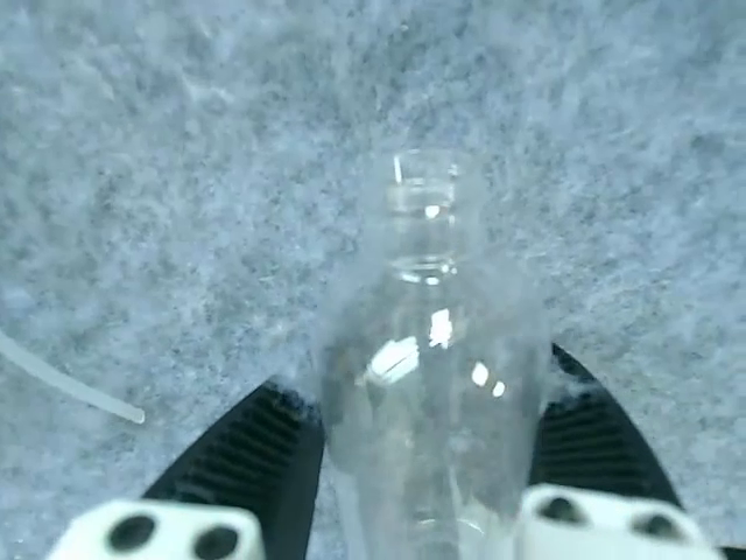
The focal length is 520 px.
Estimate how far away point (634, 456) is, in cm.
8.7
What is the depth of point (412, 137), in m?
0.097
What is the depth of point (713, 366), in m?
0.122
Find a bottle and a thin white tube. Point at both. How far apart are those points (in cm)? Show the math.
Bottle: pixel (434, 355), depth ~ 10.4 cm
Thin white tube: pixel (37, 368), depth ~ 12.6 cm
Gap across the image ~ 9.2 cm
Depth gap = 12.6 - 10.4 = 2.2 cm
Straight-line distance = sqrt(gap across the image**2 + depth gap**2) = sqrt(9.2**2 + 2.2**2) = 9.5 cm
